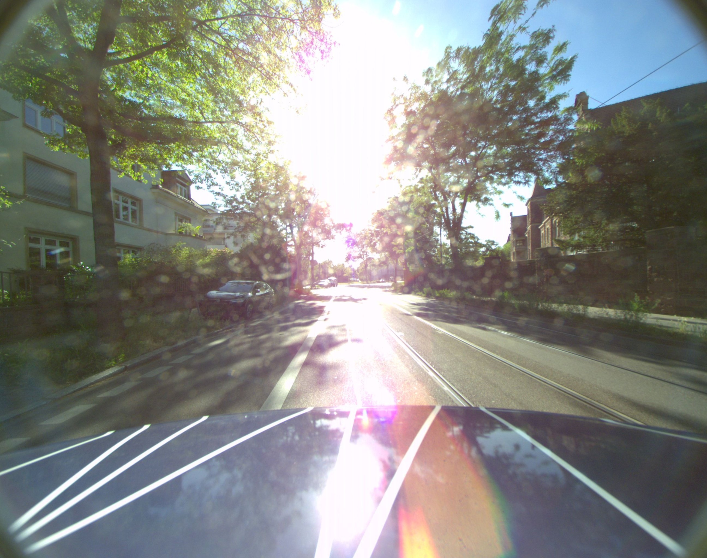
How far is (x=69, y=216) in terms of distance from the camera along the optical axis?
1210 centimetres

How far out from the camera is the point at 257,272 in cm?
2723

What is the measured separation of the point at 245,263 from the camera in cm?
2694

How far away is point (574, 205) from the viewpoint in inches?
539

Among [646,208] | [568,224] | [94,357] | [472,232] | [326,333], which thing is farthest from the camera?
[472,232]

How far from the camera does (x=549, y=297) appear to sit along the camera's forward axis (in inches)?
489

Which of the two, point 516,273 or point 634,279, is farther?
point 516,273

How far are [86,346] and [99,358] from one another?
141cm

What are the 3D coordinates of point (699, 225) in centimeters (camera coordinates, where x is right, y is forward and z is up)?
(1502, 1082, 247)

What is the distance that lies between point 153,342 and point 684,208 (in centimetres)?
2122

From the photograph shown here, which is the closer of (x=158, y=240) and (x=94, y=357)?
(x=94, y=357)

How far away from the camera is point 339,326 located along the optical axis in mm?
8735

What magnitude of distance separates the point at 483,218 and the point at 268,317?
54.9 ft

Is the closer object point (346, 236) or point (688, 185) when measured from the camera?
point (688, 185)

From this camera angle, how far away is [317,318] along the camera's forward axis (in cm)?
1077

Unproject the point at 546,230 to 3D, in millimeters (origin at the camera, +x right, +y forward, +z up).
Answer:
(35487, 46042, 9485)

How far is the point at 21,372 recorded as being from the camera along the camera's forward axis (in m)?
3.94

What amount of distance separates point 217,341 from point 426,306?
10.7m

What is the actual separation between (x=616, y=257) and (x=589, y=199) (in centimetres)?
558

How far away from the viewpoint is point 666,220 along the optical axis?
14384mm

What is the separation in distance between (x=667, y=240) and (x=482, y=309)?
617 cm

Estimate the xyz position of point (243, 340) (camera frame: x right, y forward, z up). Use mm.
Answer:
(-3294, 7365, -1730)

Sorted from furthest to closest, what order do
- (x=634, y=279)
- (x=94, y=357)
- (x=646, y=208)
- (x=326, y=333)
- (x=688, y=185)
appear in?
(x=646, y=208) > (x=688, y=185) > (x=634, y=279) > (x=326, y=333) > (x=94, y=357)
